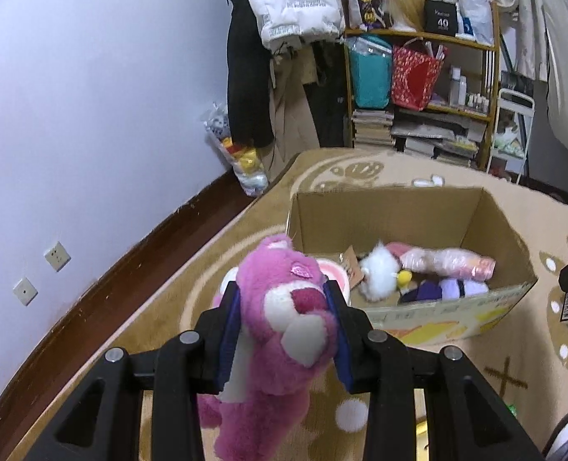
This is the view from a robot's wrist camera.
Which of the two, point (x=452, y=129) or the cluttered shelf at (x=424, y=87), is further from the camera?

point (x=452, y=129)

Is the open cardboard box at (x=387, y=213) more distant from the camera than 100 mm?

yes

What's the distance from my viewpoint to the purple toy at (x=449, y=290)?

23.1 cm

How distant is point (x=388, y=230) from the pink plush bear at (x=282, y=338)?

26.3 cm

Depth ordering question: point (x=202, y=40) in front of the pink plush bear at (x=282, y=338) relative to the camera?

no

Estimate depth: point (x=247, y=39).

81.9 cm

